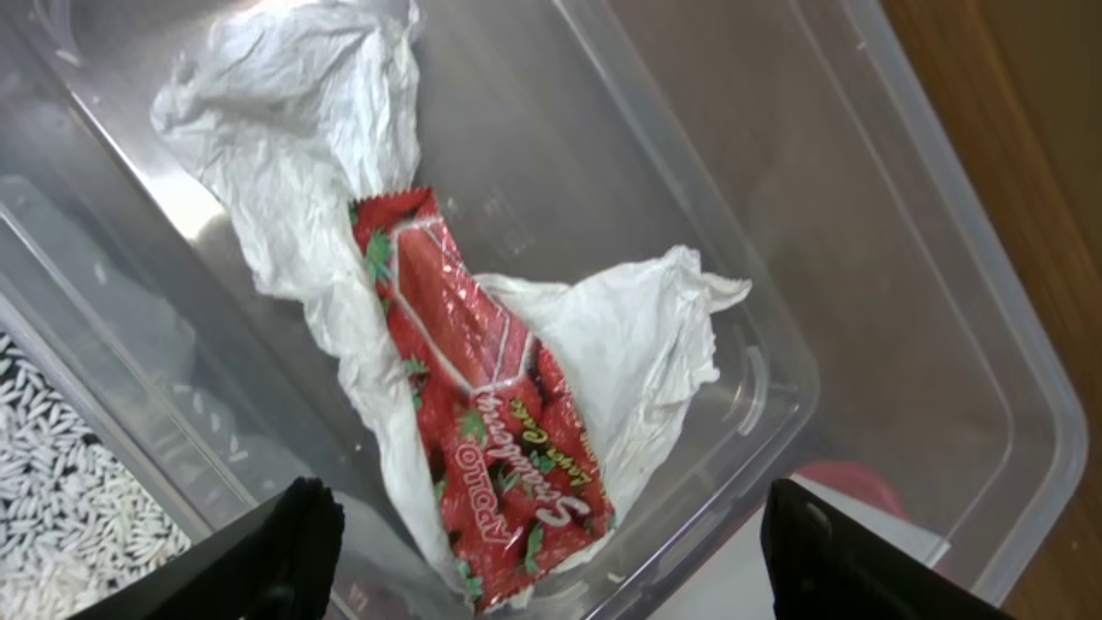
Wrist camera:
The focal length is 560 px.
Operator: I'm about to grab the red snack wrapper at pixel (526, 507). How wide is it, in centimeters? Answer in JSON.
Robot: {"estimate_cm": 4.6}
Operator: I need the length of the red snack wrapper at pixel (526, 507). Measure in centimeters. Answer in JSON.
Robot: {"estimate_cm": 13.2}
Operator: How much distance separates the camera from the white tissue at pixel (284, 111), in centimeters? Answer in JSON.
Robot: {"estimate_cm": 16.5}
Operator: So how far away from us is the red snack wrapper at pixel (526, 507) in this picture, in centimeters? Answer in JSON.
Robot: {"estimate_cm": 18.0}
